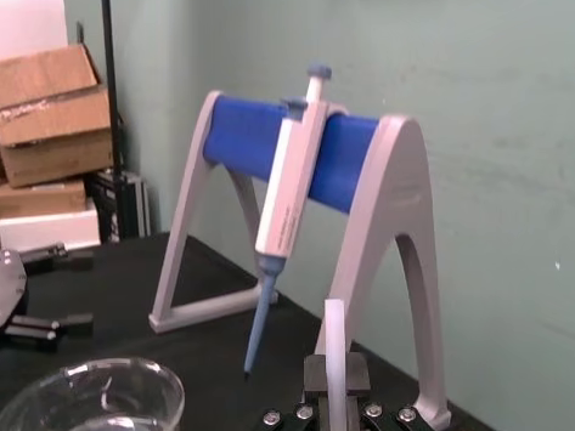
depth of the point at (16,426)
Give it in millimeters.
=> It's roughly 266mm from the lens.
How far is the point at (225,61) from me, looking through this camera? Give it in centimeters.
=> Maybe 122.5cm.
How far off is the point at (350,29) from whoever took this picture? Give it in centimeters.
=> I'd estimate 85.0cm.
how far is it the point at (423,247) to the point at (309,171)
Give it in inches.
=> The distance is about 4.0in.
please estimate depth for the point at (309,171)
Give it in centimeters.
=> I'd estimate 36.0cm.
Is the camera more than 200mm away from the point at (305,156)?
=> Yes.
